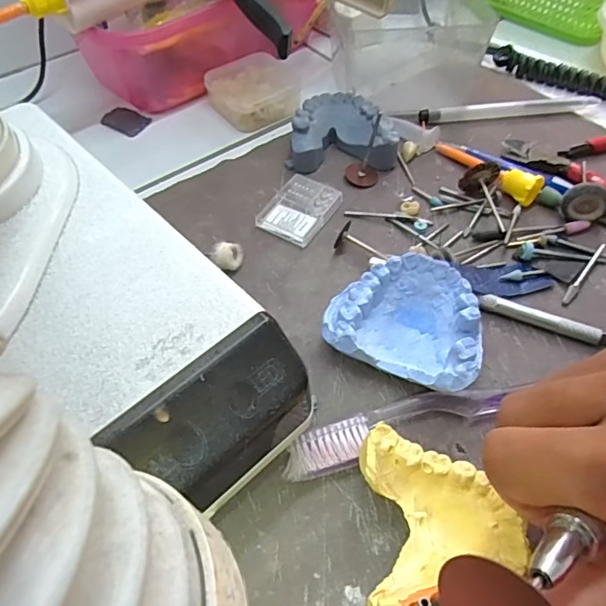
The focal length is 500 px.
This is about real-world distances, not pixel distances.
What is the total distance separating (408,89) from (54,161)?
0.843 ft

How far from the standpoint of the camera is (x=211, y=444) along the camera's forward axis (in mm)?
161

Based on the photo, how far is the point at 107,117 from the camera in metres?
0.356

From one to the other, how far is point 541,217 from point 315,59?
228mm

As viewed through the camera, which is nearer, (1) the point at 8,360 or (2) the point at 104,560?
(2) the point at 104,560

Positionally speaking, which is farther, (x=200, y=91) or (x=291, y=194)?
(x=200, y=91)

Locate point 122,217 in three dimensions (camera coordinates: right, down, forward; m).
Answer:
(-0.072, -0.034, 0.202)

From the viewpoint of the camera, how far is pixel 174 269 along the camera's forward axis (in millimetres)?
185

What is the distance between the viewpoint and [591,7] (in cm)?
38.8

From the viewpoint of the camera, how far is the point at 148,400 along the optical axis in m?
0.155

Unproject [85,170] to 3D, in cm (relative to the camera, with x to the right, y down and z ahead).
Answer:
(-9.5, -5.8, 22.0)

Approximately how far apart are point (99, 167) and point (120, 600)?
199 millimetres

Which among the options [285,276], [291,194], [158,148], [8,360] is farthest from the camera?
[158,148]

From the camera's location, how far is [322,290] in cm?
26.4

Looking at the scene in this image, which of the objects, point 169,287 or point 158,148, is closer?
point 169,287

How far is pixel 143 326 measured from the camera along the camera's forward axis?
0.171 meters

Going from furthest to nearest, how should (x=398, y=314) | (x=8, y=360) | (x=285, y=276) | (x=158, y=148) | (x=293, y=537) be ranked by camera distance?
(x=158, y=148)
(x=285, y=276)
(x=398, y=314)
(x=293, y=537)
(x=8, y=360)

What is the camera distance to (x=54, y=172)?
0.210 m

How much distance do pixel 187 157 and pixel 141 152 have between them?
0.030 m

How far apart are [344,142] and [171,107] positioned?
0.134m

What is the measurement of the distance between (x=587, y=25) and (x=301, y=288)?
1.096ft

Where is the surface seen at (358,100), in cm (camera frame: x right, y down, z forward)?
(3.7, -13.2, 32.8)

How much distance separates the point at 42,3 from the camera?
0.274 meters
